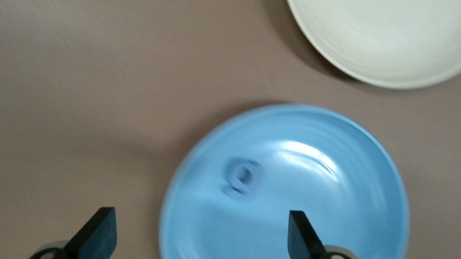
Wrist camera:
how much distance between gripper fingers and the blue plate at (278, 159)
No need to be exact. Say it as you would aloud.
Ten centimetres
